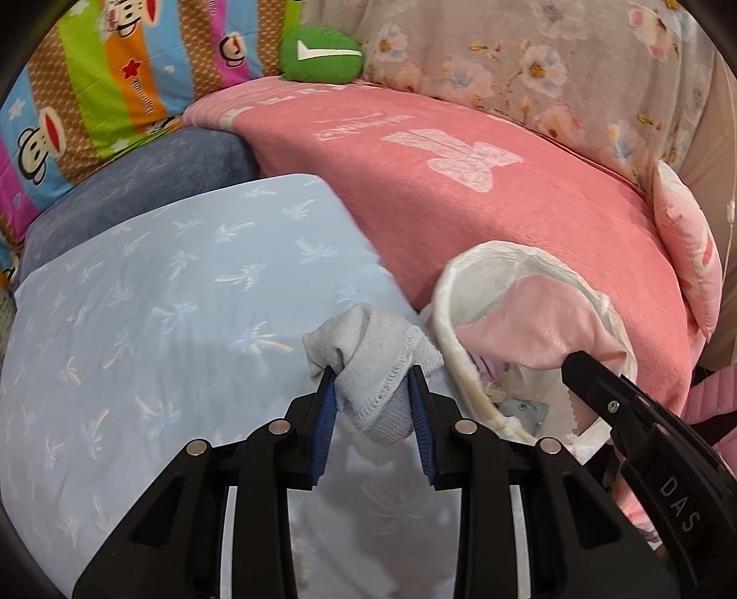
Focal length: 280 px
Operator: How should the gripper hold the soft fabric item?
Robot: Pinch a thick fold firmly.
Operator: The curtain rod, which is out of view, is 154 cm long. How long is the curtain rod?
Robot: The curtain rod is 154 cm long.
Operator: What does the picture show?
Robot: A black gripper holds a crumpled greyish cloth item over a light blue patterned surface, beside a lined bin and a seat with a pink cover.
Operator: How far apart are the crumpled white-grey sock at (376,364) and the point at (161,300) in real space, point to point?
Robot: 27.0 centimeters.
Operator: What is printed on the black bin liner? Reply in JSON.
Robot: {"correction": "The bin liner is white, not black, and no print is visible on it."}
